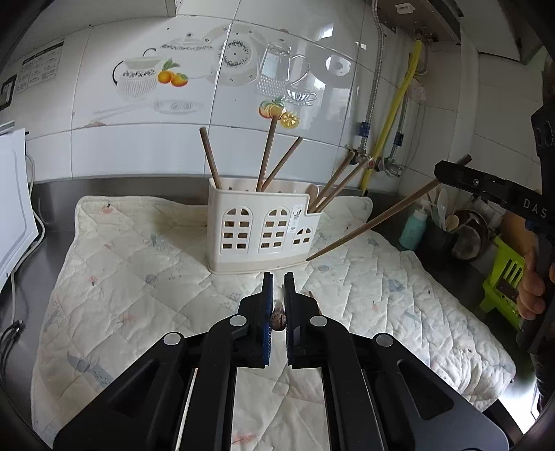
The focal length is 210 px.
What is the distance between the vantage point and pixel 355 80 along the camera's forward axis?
45.0cm

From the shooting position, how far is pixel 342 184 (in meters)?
0.332

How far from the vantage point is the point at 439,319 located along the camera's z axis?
0.972ft

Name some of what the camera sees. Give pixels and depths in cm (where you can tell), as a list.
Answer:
- white plastic utensil holder (264, 229): 32.9 cm
- quilted cloth (139, 271): 28.7 cm
- chopstick (375, 222)
- green basket (503, 278)

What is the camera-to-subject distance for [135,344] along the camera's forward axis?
17.9 centimetres

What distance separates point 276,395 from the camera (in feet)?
0.566

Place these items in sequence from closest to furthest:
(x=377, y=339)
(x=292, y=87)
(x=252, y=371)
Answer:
(x=377, y=339), (x=252, y=371), (x=292, y=87)

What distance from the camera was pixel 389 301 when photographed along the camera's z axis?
1.107 feet

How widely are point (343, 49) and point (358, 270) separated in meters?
0.548

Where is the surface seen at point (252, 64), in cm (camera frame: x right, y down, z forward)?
(-5.7, -33.6, 35.7)

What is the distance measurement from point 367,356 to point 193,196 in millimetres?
432

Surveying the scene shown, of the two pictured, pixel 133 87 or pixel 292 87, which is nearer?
pixel 133 87

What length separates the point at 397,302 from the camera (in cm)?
33.8

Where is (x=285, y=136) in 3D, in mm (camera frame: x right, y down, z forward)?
(14, -204, 467)

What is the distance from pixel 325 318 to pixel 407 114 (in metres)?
0.758

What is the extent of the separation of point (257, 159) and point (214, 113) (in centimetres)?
14.4

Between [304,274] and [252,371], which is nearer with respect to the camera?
[252,371]

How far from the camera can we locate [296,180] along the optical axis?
53.4 centimetres
